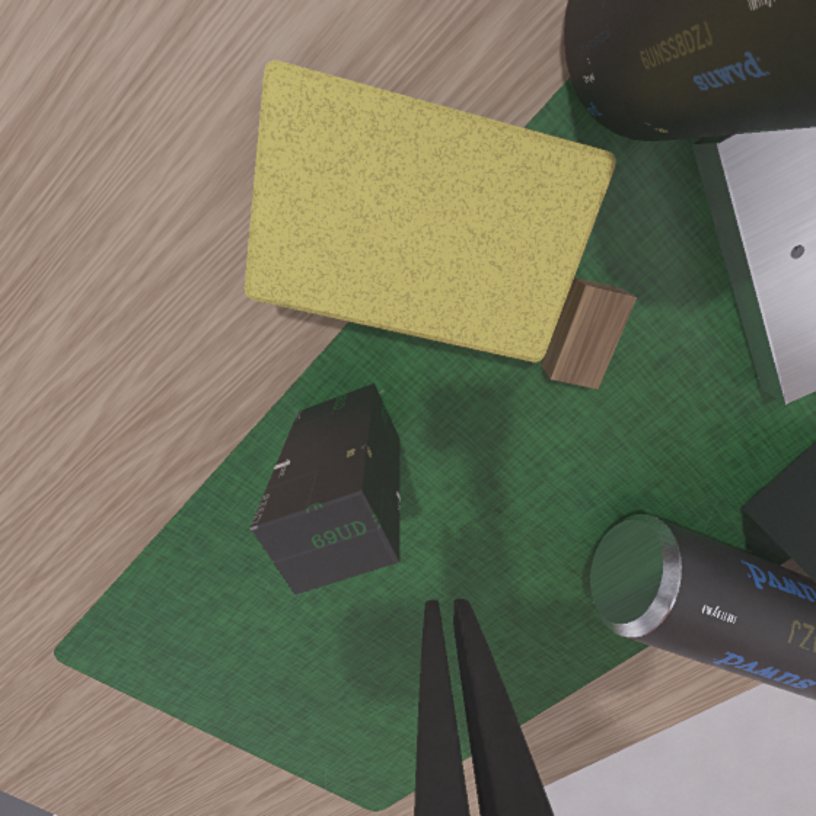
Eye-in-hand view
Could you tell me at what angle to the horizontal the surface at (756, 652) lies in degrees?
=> ~3 deg
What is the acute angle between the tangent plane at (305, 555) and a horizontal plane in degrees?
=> ~0 deg
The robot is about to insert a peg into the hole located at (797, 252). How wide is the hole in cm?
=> ~0.5 cm
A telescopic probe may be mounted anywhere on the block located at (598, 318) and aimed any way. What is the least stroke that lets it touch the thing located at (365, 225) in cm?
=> ~0.9 cm
